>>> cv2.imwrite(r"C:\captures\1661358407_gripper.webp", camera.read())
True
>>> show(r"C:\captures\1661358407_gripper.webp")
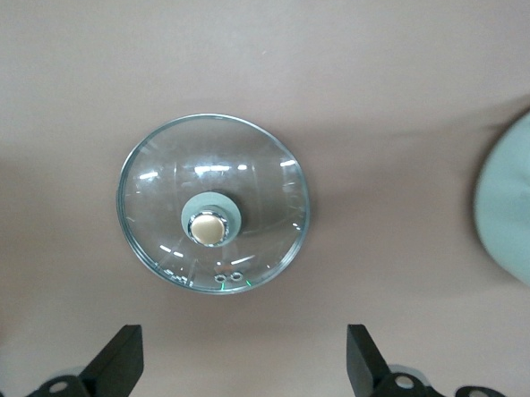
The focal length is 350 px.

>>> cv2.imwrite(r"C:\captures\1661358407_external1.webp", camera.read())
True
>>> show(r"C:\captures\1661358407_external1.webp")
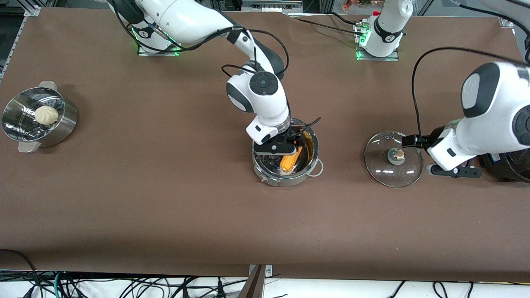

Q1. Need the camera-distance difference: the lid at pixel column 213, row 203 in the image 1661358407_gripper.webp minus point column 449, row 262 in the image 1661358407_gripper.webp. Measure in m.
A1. Around -0.062 meters.

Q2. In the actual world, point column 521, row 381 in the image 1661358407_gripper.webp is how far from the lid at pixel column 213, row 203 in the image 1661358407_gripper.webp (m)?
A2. Around 0.552 meters.

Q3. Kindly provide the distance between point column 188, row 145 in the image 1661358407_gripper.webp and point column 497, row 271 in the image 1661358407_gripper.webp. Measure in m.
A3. Around 0.445 meters.

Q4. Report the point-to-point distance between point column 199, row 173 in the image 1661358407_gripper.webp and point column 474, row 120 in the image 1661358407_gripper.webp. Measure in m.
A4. Around 0.335 meters.

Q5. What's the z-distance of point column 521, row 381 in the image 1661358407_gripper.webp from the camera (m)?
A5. Around 0.530 meters.

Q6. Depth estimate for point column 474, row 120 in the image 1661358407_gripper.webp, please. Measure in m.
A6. Around 0.406 meters.

